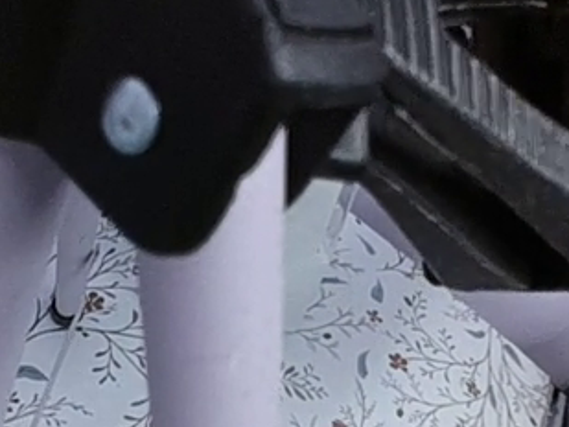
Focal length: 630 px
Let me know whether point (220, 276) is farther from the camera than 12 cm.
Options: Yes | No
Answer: No
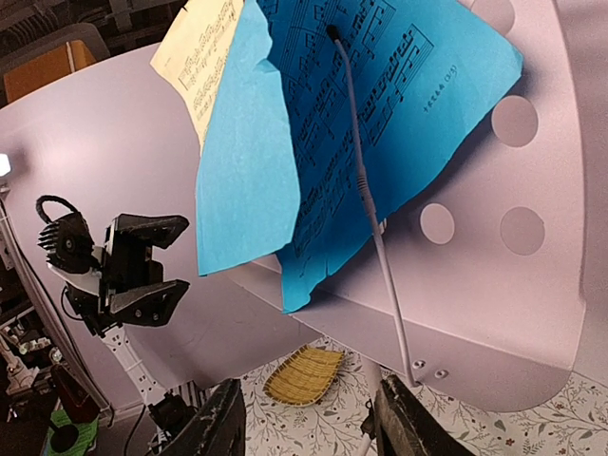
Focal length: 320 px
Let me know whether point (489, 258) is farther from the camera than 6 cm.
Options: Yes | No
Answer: Yes
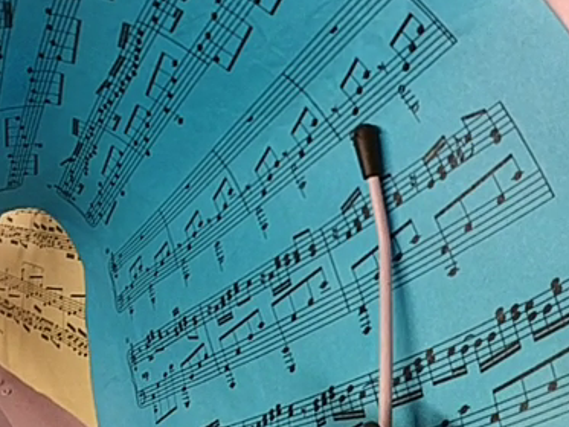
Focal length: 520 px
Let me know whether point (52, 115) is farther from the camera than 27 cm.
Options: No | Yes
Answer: No
